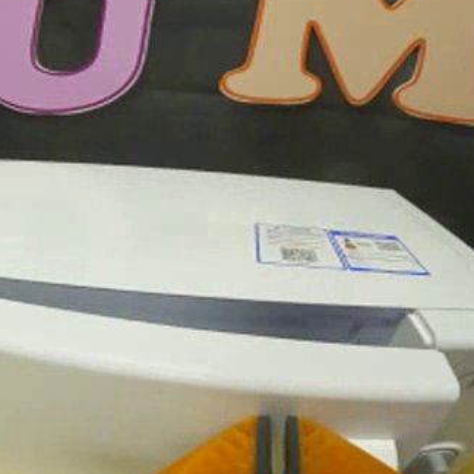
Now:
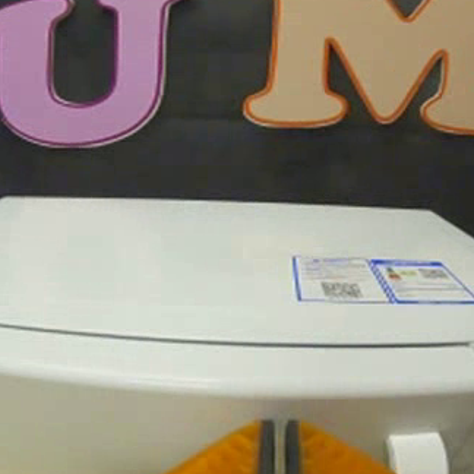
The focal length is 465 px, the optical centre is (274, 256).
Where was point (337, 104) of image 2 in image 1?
[312, 84]
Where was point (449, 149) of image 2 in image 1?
[417, 135]
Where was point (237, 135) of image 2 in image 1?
[212, 109]
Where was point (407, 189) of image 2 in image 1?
[372, 170]
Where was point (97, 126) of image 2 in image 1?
[75, 94]
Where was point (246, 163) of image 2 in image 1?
[219, 137]
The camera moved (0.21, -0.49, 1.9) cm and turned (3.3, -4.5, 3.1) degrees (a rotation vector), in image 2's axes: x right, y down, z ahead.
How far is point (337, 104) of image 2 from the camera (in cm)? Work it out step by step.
Match in image 1: (312, 84)
Lens distortion: too large to triangulate
Depth by eye ≈ 53.5 cm
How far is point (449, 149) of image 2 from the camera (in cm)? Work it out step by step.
Match in image 1: (417, 135)
Lens distortion: too large to triangulate
Depth by eye ≈ 56.0 cm
